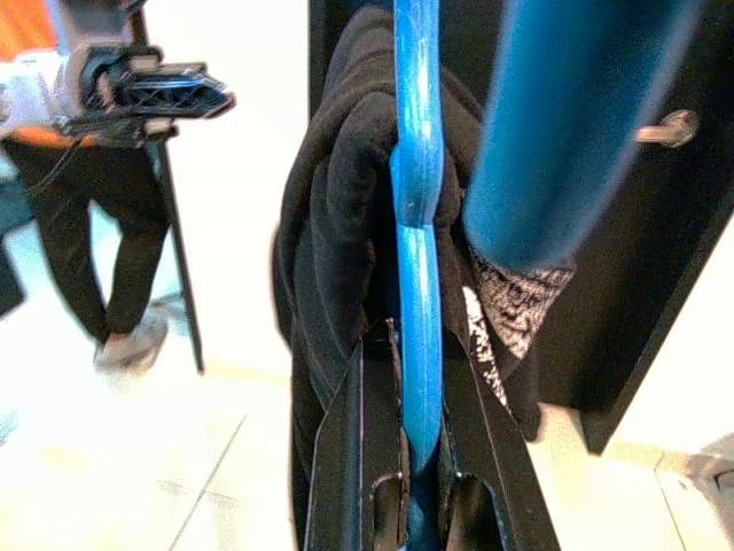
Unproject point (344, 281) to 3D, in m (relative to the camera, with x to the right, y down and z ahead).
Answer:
(-0.005, 0.002, 0.098)

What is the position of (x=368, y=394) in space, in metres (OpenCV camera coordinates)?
(0.000, 0.020, 0.077)

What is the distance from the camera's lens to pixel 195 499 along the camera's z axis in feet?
3.42

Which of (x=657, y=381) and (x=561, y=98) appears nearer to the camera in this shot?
(x=561, y=98)

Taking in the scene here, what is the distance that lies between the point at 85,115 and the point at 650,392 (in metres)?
1.15

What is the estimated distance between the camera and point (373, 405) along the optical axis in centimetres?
7.4

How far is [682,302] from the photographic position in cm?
90.6

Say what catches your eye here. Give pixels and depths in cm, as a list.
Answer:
- blue bar [415,230]: 7.7 cm

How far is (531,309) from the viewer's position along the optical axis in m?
0.13

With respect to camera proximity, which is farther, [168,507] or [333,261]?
[168,507]

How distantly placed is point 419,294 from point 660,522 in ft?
4.32

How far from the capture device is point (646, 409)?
1046 mm

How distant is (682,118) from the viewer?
786 millimetres

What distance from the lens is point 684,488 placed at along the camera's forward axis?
112.0cm

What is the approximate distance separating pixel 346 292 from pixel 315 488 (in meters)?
0.04

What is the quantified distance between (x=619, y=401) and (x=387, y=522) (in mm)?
1176

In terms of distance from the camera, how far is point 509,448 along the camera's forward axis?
0.229ft

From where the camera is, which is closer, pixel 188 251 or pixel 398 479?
pixel 398 479
